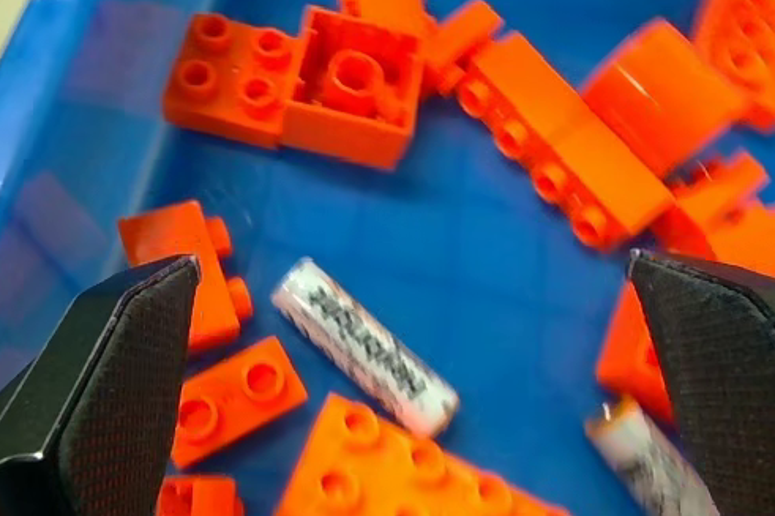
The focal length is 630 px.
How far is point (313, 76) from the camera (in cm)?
16.2
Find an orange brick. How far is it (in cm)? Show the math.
Position in the image: (254, 385)
Edges: (209, 370), (245, 435)
Span in pixels = sqrt((245 - 209)**2 + (435 - 370)**2) = 74 px
True span ~ 1.5 cm
Depth = focal length * true span / span in pixels = 630 * 1.5 / 74 = 12.8 cm
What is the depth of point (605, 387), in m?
0.150
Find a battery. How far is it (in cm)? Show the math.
Position in the image: (366, 352)
Edges: (286, 278), (446, 424)
Span in pixels = sqrt((446 - 286)**2 + (424 - 278)**2) = 217 px
True span ~ 4.7 cm
Depth = focal length * true span / span in pixels = 630 * 4.7 / 217 = 13.6 cm
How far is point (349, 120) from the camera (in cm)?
14.9
